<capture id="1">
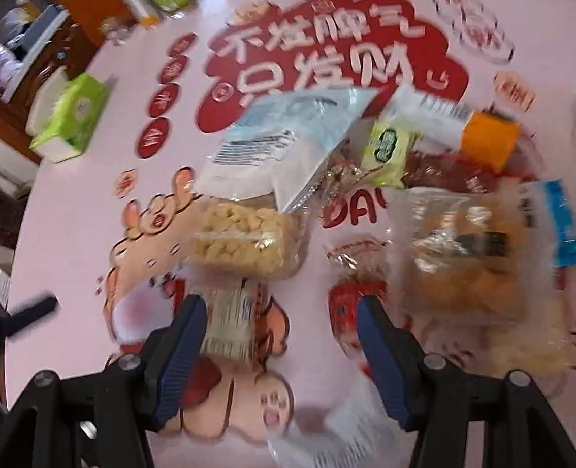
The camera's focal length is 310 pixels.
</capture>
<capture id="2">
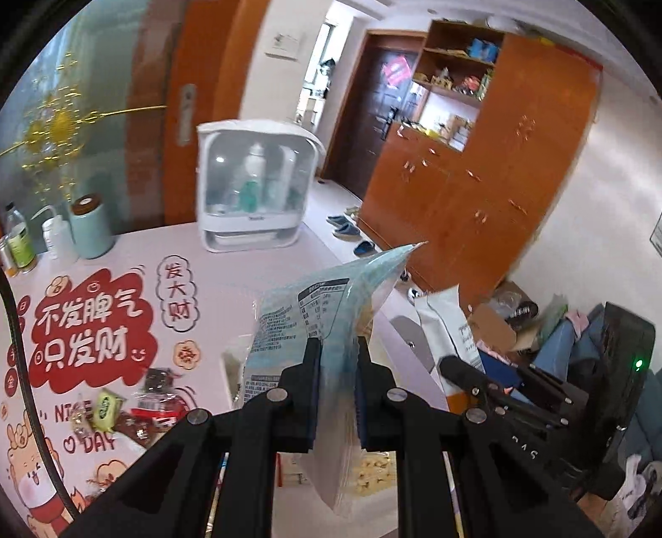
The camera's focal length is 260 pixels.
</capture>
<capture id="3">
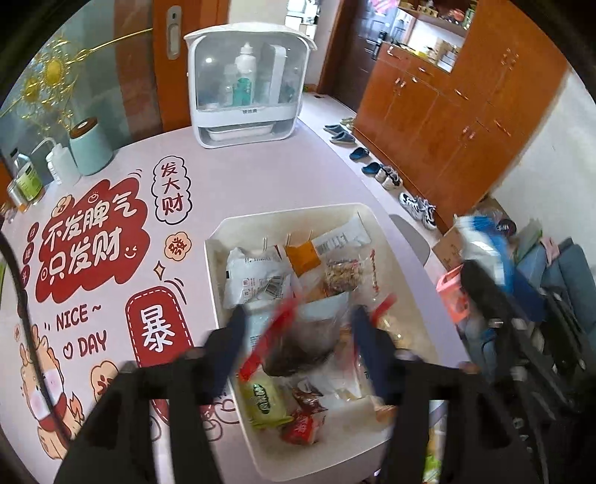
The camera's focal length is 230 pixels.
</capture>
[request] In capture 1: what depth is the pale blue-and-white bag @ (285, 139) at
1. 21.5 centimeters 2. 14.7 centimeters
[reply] 1
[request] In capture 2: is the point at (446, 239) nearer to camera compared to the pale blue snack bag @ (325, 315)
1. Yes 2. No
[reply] 2
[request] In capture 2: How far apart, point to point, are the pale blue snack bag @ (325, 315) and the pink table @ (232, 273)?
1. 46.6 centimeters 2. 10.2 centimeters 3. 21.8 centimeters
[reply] 1
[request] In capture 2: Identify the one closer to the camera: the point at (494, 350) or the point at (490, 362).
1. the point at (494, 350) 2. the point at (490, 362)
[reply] 2
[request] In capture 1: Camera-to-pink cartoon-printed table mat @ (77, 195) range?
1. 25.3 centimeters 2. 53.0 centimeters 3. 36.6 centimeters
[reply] 3
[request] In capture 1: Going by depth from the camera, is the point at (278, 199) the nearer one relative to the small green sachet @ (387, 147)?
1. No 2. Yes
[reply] 2
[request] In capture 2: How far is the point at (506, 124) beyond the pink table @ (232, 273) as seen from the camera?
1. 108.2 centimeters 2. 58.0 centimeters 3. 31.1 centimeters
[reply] 2
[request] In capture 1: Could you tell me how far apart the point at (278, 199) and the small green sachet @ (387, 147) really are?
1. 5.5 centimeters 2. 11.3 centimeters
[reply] 2
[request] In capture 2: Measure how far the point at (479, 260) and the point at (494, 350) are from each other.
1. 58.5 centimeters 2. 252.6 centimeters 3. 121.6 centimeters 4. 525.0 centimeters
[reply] 1
